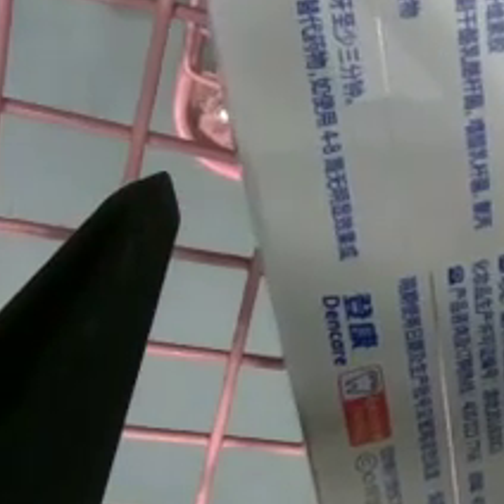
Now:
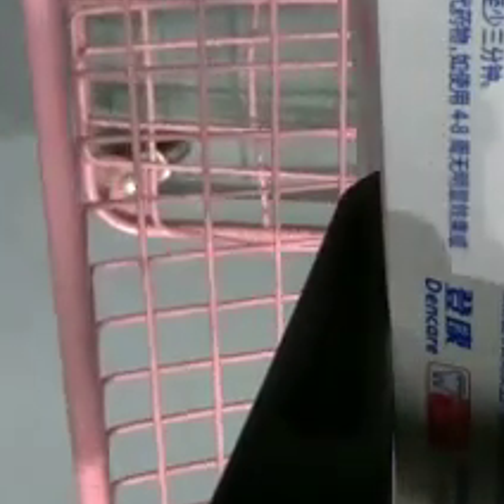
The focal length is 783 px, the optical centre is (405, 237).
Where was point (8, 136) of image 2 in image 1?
[127, 14]
